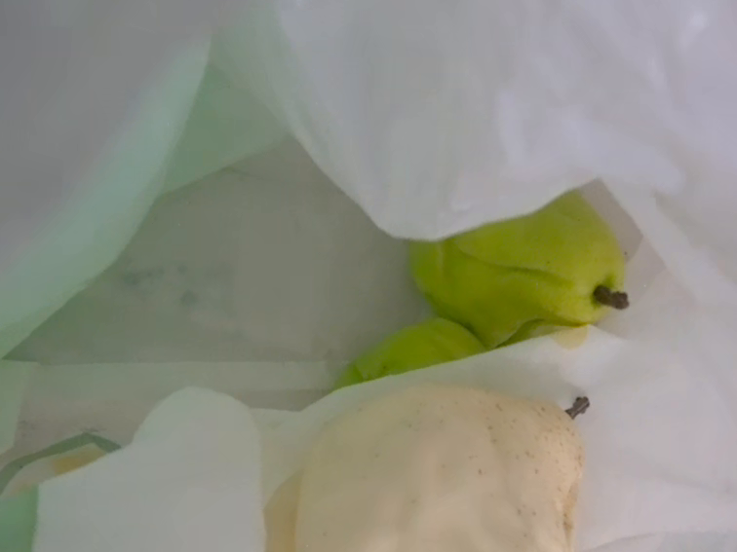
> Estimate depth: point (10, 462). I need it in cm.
24.7 cm.
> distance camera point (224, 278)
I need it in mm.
256 mm.
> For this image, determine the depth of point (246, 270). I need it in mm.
257 mm.
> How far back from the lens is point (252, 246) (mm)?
257 mm.
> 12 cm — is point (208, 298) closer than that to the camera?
No.
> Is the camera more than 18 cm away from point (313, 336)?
Yes.
